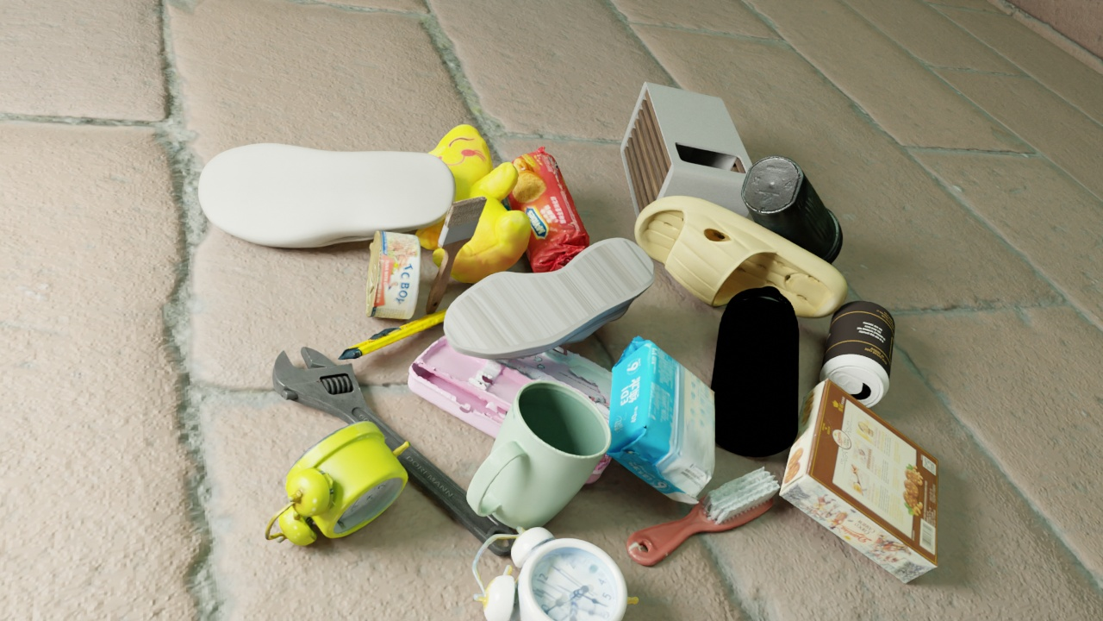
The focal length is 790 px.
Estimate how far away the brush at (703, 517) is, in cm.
70.4
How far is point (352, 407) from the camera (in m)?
0.667
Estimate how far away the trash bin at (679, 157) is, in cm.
106.9
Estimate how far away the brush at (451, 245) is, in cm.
77.5
